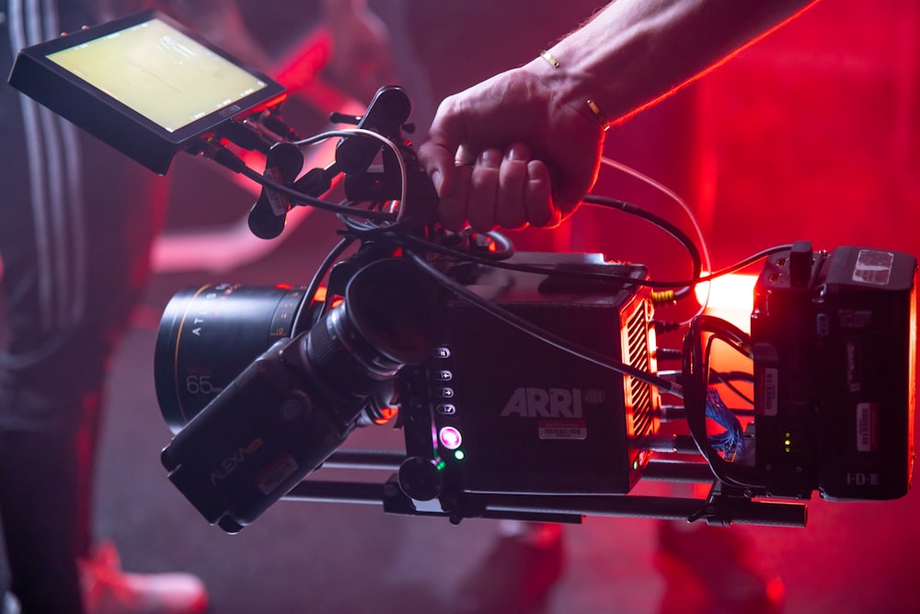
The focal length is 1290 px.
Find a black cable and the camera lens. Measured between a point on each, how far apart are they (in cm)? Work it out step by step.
Black cable: at (545, 334), depth ≈ 68.6 cm
Camera lens: at (216, 341), depth ≈ 77.1 cm
Difference across the image ≈ 19.2 cm
Depth difference = 77.1 − 68.6 = 8.5 cm
Distance = √(difference across the image² + depth difference²) = √(19.2² + 8.5²) = 21.0 cm
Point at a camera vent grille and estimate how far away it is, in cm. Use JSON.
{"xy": [643, 364], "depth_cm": 75.0}
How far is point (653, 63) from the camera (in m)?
0.783
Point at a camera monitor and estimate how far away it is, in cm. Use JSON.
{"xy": [142, 85], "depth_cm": 76.3}
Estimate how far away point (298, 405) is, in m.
0.683
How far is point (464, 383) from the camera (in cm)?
72.8
